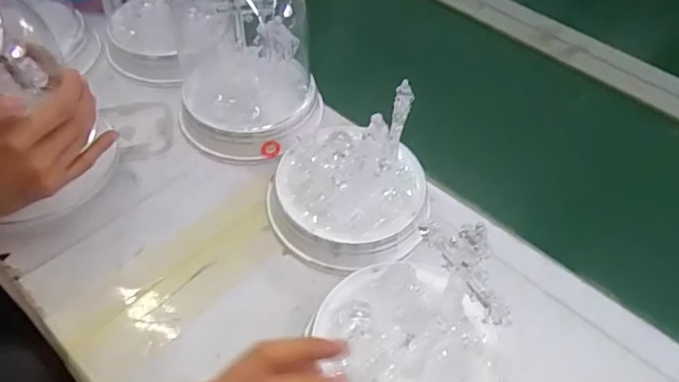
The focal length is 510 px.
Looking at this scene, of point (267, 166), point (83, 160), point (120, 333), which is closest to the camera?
point (120, 333)

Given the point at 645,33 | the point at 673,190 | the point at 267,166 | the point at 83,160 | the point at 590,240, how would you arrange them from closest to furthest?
the point at 83,160
the point at 267,166
the point at 673,190
the point at 590,240
the point at 645,33

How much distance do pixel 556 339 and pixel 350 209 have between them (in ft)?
0.665

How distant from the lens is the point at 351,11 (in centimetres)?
76.4

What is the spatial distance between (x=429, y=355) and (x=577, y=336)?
14.6 centimetres

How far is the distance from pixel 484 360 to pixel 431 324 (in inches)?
1.82

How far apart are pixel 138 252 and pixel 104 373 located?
101 millimetres

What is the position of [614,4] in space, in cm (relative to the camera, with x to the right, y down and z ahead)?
(55.9, -37.9, 100.7)

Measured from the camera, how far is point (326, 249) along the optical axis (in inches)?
17.00

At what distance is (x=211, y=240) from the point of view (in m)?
0.462

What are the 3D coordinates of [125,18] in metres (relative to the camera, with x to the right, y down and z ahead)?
(-0.251, -0.203, 0.606)

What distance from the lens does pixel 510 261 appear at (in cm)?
43.9

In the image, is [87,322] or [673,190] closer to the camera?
[87,322]

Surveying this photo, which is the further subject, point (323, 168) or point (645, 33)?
point (645, 33)

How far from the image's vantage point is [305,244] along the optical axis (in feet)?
1.447

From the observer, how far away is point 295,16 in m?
0.507

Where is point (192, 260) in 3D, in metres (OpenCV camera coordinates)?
(-0.127, 0.060, 0.449)

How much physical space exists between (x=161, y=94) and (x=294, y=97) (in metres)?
0.161

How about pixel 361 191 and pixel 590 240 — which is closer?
pixel 361 191

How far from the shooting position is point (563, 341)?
0.419 m

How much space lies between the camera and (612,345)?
1.378 feet

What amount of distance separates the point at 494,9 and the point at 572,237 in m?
0.362

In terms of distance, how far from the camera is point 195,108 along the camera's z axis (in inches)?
20.78
